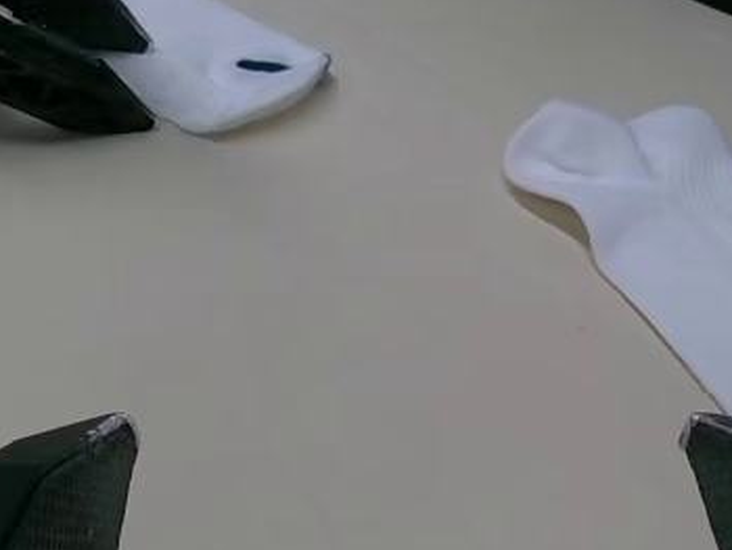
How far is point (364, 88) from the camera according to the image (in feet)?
1.154

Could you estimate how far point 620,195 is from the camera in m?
0.296

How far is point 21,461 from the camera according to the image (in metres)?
0.075

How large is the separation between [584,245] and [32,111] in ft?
0.630

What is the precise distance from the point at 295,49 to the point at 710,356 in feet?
0.675

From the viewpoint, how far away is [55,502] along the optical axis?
0.074 m

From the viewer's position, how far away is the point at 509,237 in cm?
28.5

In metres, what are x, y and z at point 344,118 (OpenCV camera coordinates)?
(-0.009, -0.061, 0.330)

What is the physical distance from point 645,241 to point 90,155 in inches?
7.55

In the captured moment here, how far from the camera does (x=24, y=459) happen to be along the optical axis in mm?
76

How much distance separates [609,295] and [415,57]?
0.166 m

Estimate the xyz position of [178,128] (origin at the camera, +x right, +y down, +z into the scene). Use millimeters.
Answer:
(-69, -53, 305)

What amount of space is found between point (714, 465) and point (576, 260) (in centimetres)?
18.9

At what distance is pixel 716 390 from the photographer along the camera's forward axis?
23.7 cm

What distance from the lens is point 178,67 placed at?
0.329 meters

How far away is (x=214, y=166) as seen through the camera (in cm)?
28.9

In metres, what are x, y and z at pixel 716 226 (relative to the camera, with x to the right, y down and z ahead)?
(0.126, -0.017, 0.298)

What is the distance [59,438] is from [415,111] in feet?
0.896
